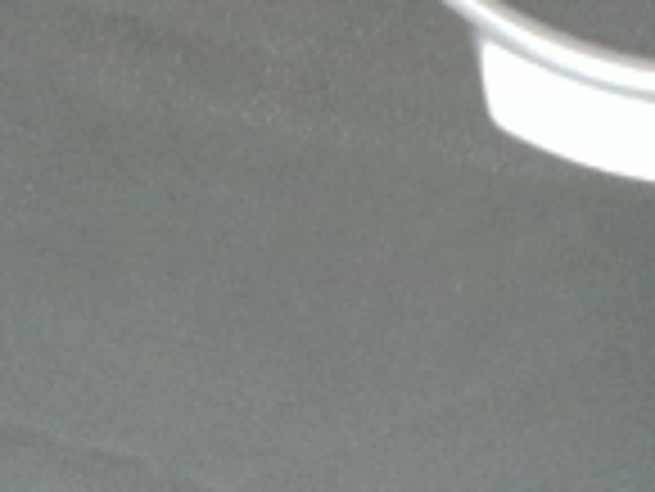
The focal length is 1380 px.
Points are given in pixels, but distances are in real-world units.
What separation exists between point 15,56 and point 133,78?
1.62 inches

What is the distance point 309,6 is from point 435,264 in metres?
0.10

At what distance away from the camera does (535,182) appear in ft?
1.34

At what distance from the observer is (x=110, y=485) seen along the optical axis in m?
0.40

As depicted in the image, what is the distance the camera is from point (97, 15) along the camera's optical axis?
1.515ft

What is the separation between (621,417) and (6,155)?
0.687ft

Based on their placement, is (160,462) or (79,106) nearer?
(160,462)

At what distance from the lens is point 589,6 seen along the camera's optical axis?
1.401 feet

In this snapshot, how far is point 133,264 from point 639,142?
265mm

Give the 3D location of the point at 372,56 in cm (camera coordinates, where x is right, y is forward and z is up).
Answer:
(1.5, 44.2, 6.1)

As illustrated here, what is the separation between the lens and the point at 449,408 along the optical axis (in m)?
0.39

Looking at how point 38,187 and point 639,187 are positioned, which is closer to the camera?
point 639,187

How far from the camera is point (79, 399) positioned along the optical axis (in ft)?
1.36

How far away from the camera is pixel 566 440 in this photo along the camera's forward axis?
374 mm

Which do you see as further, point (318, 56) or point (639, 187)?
point (318, 56)

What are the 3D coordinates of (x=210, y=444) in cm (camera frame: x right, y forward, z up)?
(-3.4, 40.3, -5.7)

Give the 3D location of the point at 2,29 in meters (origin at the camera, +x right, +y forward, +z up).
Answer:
(-0.109, 0.464, 0.073)

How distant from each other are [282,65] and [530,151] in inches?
3.49

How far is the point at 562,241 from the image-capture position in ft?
1.30

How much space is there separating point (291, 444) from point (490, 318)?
0.220 feet

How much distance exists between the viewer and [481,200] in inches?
16.19
